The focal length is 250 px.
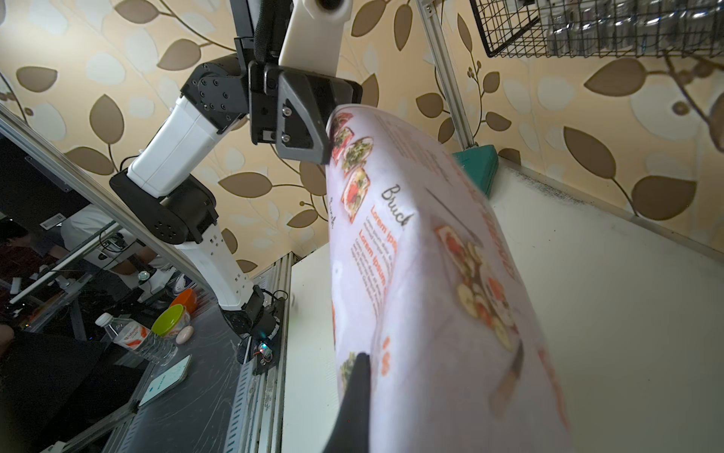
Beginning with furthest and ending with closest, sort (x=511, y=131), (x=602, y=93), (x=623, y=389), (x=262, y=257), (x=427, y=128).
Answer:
(x=262, y=257) > (x=427, y=128) > (x=511, y=131) > (x=602, y=93) > (x=623, y=389)

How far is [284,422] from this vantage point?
486 millimetres

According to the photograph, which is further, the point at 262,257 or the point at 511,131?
the point at 262,257

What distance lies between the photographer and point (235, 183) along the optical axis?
80.8cm

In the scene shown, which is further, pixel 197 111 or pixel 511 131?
pixel 511 131

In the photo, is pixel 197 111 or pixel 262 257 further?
pixel 262 257

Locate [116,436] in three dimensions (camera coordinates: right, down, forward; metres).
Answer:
(-0.720, 0.570, 0.725)

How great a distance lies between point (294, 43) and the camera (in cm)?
20.3

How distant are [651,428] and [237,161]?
3.065 ft

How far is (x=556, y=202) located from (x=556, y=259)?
0.13 meters

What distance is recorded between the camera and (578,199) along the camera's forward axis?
48.5 cm

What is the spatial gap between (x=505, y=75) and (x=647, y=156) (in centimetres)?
28.2

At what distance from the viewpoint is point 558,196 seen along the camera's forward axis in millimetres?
511

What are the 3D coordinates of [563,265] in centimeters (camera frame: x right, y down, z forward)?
(32.1, 6.7, 41.7)

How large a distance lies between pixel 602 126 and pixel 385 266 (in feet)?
1.65

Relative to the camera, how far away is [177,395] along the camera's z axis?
0.70 meters

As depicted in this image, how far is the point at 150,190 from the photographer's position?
379 mm

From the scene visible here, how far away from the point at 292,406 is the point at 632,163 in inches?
27.80

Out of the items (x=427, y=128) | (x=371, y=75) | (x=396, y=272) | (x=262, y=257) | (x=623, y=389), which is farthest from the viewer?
(x=262, y=257)

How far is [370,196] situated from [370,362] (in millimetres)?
66

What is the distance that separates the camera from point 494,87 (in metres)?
0.58

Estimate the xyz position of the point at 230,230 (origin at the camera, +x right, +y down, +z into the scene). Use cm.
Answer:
(-48.0, 2.6, 88.2)

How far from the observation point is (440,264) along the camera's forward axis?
7.9cm
